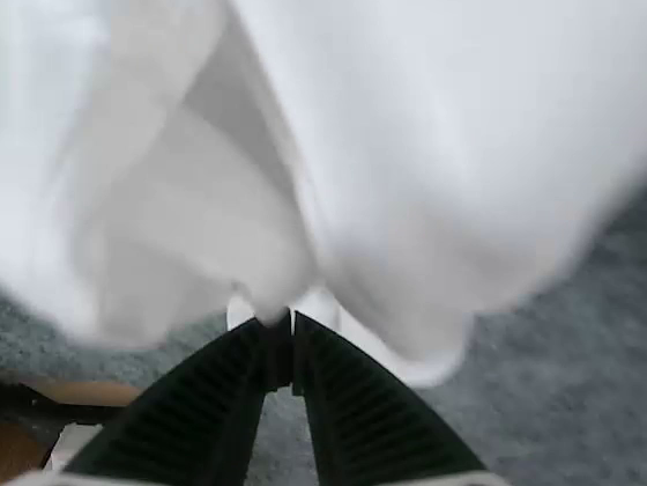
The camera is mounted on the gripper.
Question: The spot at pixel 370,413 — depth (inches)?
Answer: roughly 3.7 inches

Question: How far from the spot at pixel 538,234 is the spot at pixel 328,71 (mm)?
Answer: roughly 64 millimetres

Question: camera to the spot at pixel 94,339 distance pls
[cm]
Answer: roughly 19.2 centimetres

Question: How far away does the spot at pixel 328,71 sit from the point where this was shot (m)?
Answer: roughly 0.108 metres

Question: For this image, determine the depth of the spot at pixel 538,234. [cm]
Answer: roughly 12.7 centimetres

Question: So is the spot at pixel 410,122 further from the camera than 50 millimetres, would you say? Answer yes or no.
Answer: yes

